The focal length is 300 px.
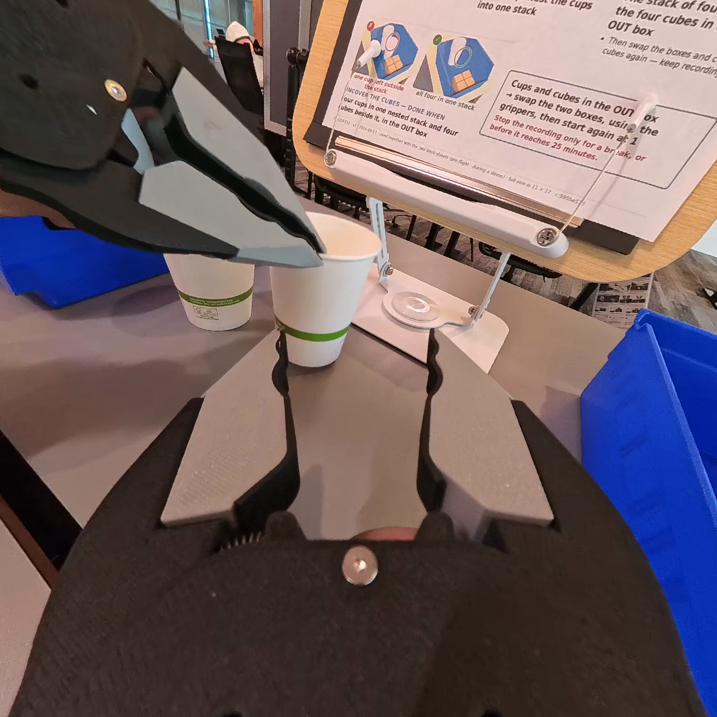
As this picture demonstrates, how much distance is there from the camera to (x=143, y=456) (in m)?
0.07

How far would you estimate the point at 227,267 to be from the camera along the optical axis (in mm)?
253

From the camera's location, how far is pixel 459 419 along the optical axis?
0.08 meters

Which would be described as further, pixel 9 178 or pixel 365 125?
pixel 365 125

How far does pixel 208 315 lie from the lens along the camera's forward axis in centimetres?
28.3

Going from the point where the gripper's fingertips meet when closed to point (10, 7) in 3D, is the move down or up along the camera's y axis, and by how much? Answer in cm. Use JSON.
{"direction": "up", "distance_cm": 8.5}

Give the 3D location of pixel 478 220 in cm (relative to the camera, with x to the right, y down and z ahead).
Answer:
(8.8, -10.1, 21.9)

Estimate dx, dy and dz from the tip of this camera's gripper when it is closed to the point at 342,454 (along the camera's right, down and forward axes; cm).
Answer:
(-1.2, 8.6, 7.1)

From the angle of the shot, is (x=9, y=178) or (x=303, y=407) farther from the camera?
(x=303, y=407)

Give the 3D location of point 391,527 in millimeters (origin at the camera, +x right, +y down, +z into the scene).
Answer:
(21, 108, 193)

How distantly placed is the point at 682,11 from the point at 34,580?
45.9 centimetres

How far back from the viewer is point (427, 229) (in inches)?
122.04

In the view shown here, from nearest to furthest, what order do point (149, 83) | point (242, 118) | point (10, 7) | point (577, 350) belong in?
point (10, 7) → point (149, 83) → point (242, 118) → point (577, 350)

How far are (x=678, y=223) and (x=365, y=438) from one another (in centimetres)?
24.9

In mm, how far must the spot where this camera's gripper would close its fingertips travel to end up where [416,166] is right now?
179

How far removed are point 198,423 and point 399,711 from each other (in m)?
0.07

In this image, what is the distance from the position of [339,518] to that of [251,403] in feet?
0.45

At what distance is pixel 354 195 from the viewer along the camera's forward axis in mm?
1941

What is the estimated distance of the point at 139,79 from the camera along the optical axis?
0.11 meters

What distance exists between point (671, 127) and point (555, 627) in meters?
0.28

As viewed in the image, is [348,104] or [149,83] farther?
[348,104]

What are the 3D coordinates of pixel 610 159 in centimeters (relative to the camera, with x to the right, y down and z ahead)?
(15.3, -12.1, 18.2)

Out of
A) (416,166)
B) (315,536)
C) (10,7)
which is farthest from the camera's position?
(416,166)

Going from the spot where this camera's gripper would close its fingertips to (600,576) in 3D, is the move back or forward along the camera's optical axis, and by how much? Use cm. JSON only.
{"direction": "back", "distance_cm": 10.1}

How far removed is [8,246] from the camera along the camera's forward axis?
0.23 m

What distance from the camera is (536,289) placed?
2497mm

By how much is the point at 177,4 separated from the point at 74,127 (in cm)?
779.1
